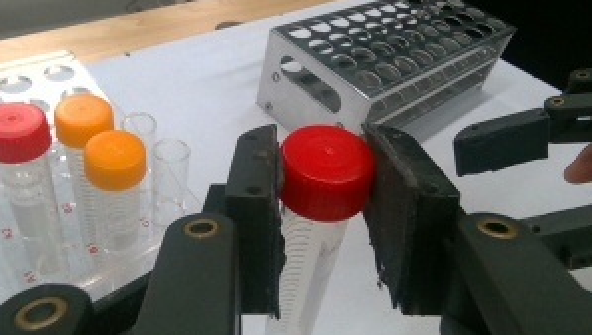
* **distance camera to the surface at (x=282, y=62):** 0.341m
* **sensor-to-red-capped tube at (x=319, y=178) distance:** 0.085m
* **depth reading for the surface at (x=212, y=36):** 0.445m
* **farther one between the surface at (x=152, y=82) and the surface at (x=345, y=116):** The surface at (x=152, y=82)
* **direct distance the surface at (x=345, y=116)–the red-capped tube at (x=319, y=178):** 0.233m
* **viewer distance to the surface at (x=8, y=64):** 0.239m
